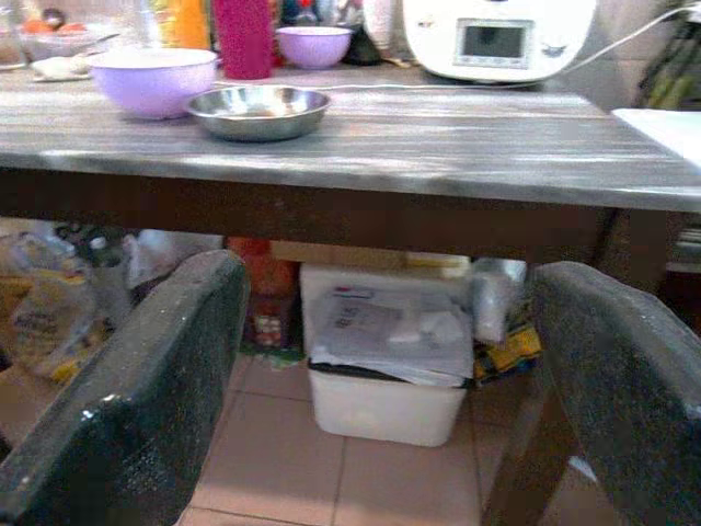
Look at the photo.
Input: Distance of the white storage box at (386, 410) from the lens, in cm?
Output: 88.4cm
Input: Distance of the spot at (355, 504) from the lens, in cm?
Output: 84.8cm
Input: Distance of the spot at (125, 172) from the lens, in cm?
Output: 41.6cm
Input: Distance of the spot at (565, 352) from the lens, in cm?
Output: 8.7cm
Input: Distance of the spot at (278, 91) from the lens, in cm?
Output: 52.7cm
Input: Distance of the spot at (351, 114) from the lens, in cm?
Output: 54.5cm
